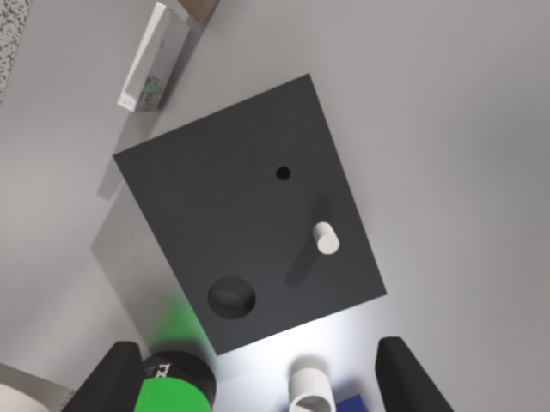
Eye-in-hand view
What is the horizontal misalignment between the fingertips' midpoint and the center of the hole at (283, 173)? 4 cm
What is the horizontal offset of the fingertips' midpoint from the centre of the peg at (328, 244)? 3 cm
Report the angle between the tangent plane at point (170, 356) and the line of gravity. 0 deg
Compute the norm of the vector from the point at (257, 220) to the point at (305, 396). 14 cm
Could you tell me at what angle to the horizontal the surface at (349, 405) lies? 90 deg
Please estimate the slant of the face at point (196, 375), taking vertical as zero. 1 deg
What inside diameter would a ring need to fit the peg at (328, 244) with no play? 1 cm
